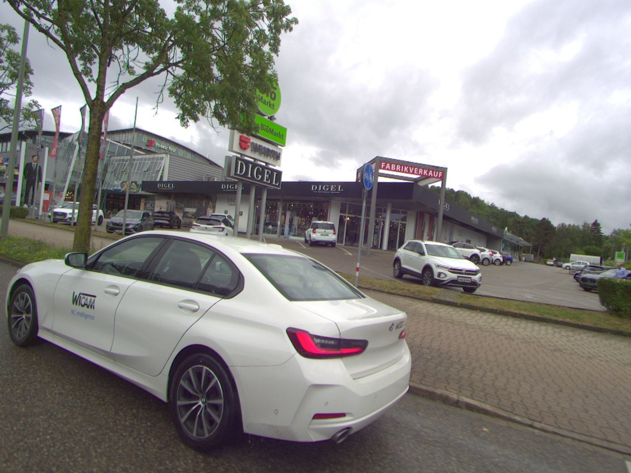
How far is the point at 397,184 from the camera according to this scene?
25.3 meters

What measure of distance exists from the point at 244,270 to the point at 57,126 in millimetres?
27749

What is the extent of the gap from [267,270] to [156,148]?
280ft

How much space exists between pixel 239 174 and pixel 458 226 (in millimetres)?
30111

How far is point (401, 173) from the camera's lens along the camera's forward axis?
78.4ft

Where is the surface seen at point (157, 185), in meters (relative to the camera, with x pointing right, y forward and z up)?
(-16.08, 40.94, 5.07)

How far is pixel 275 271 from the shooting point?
2.80 meters

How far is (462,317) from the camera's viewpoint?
29.6ft

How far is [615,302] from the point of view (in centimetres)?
1006

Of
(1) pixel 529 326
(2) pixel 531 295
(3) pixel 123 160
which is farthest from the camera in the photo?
(3) pixel 123 160

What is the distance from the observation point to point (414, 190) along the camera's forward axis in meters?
24.7

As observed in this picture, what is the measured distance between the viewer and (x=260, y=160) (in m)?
18.0

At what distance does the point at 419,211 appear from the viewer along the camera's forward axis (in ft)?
101

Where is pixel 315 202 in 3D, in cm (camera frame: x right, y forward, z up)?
(0, 3605, 298)

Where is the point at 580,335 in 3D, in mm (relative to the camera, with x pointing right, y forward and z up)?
(6185, 8704, -2221)

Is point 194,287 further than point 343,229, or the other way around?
point 343,229

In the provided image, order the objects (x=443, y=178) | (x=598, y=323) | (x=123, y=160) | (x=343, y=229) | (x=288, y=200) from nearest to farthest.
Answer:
(x=598, y=323), (x=443, y=178), (x=288, y=200), (x=343, y=229), (x=123, y=160)

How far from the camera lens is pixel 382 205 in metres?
29.6

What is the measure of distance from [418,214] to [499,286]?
14953mm

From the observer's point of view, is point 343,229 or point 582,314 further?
point 343,229

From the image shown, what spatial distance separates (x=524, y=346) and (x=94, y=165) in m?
10.5

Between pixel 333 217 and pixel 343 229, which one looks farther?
pixel 343 229

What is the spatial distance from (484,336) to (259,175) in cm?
1265
